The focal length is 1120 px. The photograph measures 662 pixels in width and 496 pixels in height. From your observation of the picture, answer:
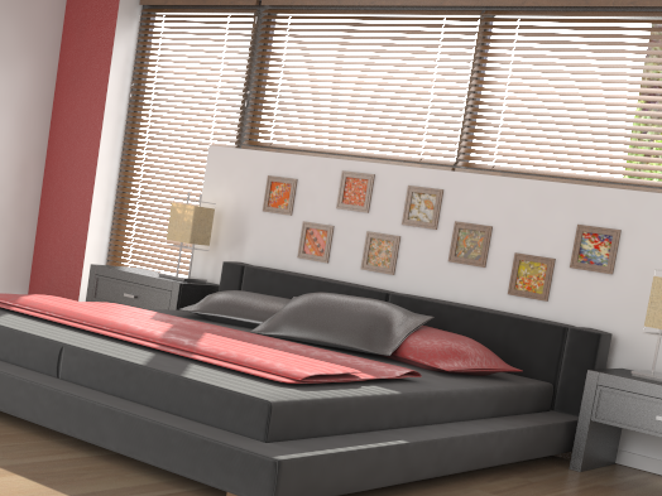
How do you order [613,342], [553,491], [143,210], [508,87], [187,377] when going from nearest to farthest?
[187,377] < [553,491] < [613,342] < [508,87] < [143,210]

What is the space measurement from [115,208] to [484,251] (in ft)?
9.33

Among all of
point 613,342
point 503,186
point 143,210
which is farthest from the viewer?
point 143,210

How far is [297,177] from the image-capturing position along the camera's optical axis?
6.15 metres

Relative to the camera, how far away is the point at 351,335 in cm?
490

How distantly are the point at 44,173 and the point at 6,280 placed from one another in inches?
30.2

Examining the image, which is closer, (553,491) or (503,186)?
(553,491)

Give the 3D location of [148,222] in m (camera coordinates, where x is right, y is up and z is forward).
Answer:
(-1.16, 0.16, 7.10)

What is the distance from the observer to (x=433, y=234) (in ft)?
18.6

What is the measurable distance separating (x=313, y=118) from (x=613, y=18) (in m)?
1.71

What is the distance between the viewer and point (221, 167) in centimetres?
645

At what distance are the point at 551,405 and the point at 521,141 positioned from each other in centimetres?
140

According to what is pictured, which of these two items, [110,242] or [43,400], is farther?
[110,242]

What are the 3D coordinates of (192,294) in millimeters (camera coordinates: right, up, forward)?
(-755, -254, 6077)

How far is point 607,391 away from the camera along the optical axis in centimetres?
466

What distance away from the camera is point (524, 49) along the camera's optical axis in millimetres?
5759

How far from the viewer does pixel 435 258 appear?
5.64m

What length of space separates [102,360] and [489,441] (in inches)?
57.8

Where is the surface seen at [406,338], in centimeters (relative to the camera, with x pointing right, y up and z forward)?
(33, -40, 494)

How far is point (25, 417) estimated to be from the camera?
368 cm

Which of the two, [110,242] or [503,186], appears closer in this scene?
[503,186]

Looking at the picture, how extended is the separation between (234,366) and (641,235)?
2180mm

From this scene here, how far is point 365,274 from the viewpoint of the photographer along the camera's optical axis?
19.2 ft
